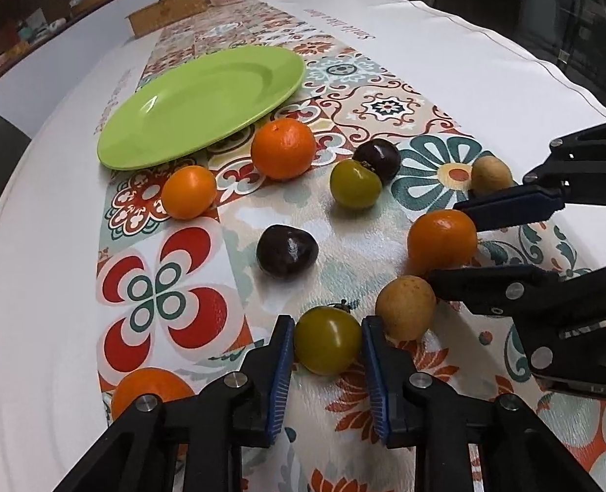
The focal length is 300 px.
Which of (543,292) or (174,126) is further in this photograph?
(174,126)

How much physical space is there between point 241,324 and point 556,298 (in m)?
0.132

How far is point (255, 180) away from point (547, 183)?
16.9 cm

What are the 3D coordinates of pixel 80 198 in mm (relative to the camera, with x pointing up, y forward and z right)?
(45, 229, -215)

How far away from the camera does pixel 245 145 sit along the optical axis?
0.217 metres

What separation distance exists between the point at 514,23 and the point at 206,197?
1.568 m

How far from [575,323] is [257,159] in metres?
0.172

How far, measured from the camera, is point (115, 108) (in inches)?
13.26

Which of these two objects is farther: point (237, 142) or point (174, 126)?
point (174, 126)

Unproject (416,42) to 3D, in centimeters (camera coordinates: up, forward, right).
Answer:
(27.4, 31.4, 14.6)

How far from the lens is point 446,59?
0.908 feet

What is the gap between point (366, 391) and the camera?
11.5 cm

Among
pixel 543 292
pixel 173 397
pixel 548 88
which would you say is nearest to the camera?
pixel 543 292

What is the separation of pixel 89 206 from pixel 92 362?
145 millimetres

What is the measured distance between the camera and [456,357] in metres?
0.115

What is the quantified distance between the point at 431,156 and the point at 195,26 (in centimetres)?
70.9

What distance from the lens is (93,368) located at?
0.136 m

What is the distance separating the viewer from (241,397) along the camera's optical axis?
0.073 meters

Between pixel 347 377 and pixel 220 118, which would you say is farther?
pixel 220 118

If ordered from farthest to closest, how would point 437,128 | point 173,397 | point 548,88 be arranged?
point 548,88 > point 437,128 > point 173,397

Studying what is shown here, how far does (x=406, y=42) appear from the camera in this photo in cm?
31.4

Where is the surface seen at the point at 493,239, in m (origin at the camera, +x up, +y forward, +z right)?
(0.004, 0.143, 0.105)

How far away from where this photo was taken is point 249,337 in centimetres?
13.7
